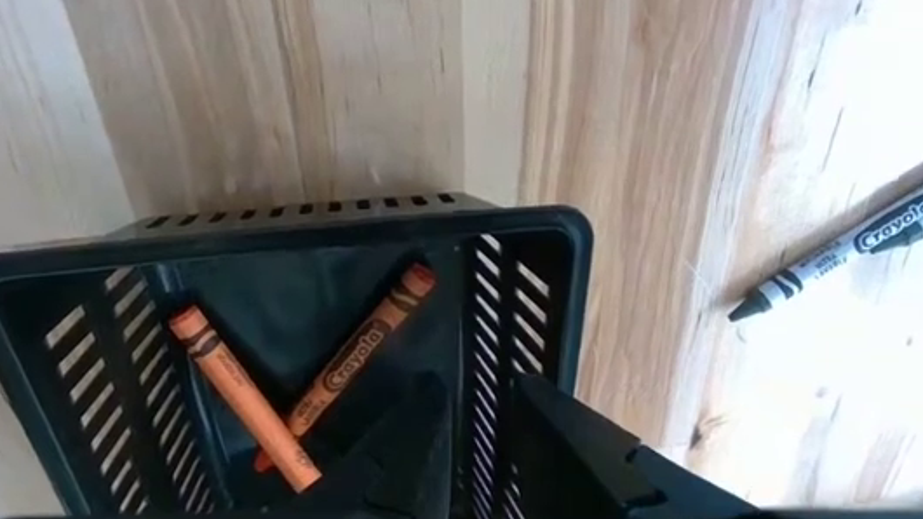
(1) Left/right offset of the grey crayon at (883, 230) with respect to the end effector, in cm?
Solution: right 13.5 centimetres
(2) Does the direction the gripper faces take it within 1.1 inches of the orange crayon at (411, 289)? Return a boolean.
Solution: true
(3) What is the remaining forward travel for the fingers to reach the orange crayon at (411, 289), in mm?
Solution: 56 millimetres
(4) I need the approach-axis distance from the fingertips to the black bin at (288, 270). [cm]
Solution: 5.5 centimetres
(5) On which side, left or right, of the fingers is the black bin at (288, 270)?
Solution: left
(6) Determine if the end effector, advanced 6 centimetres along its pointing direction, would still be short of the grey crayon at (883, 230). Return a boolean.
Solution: true
